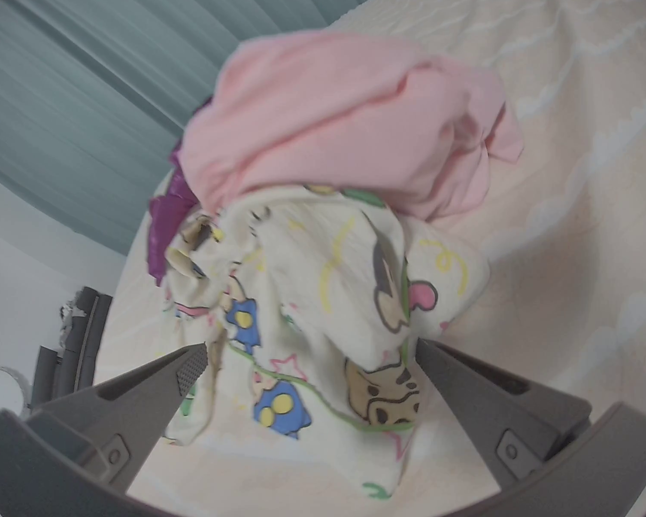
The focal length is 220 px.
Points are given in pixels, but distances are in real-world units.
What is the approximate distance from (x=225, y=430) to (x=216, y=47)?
55.24 inches

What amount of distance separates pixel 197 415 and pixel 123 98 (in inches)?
62.29

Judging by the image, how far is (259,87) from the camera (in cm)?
8.9

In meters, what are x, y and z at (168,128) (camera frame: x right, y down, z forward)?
(-0.940, -0.775, 1.021)

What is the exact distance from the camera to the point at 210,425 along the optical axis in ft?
0.49

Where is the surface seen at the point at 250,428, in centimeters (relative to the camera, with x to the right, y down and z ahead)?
(-4.8, 11.9, 12.9)

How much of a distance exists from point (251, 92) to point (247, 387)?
18.9 cm

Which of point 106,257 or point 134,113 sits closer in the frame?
point 134,113

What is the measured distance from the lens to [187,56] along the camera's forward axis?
2.381 ft

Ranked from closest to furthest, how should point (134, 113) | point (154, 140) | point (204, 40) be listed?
point (204, 40), point (134, 113), point (154, 140)

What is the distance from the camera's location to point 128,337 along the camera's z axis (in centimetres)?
34.6

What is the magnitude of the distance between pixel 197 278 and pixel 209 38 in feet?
4.26

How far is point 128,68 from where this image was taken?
648 mm

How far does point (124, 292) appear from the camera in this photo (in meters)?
0.53

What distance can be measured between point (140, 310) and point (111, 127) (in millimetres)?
1418

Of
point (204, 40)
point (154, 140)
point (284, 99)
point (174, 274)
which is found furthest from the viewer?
point (154, 140)

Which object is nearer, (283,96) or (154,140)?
(283,96)

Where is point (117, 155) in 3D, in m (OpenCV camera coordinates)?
(-1.396, -0.669, 1.036)

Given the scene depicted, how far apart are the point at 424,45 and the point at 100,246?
2.71 m

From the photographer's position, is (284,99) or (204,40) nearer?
(284,99)

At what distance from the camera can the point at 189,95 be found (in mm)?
904

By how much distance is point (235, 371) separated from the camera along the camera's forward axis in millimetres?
159

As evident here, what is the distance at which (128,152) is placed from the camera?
1.05 metres
